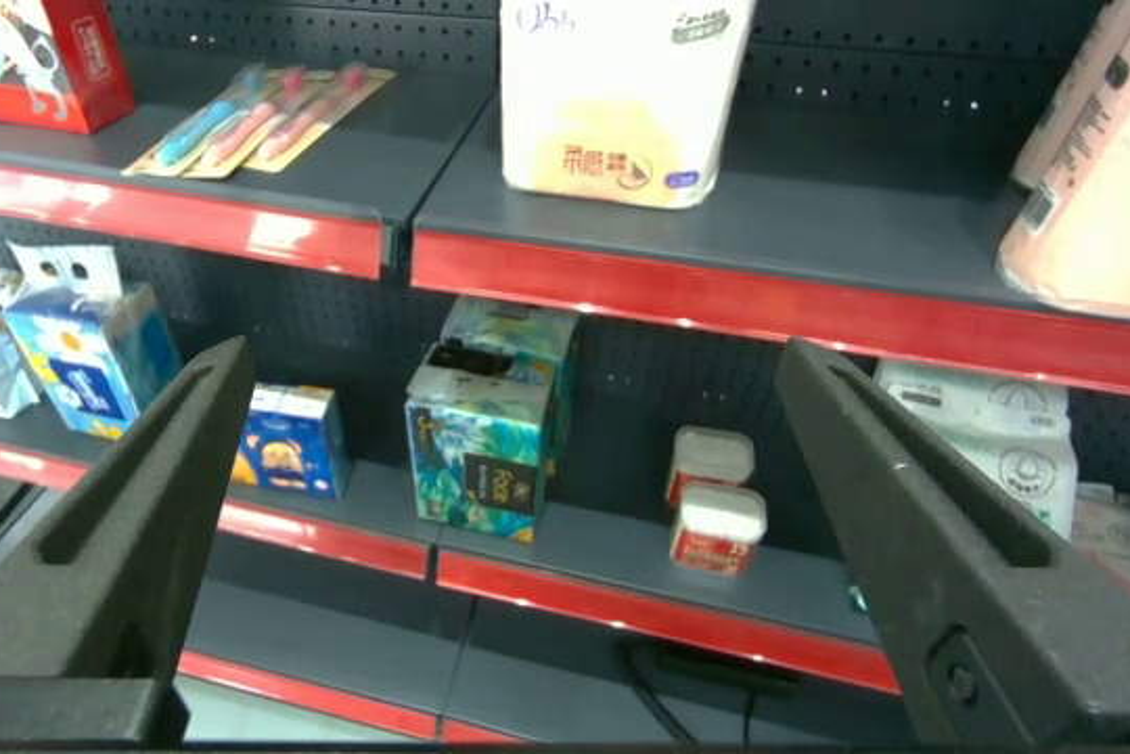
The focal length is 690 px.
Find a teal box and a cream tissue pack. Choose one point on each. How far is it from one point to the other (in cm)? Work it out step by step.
Teal box: at (95, 342), depth ≈ 71.7 cm
Cream tissue pack: at (620, 70), depth ≈ 44.3 cm
Difference across the image ≈ 51.4 cm
Depth difference = 71.7 - 44.3 = 27.4 cm
Total distance = √(difference across the image² + depth difference²) = √(51.4² + 27.4²) = 58.2 cm
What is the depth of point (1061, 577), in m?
0.077
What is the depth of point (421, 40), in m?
0.671
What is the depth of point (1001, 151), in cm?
56.1
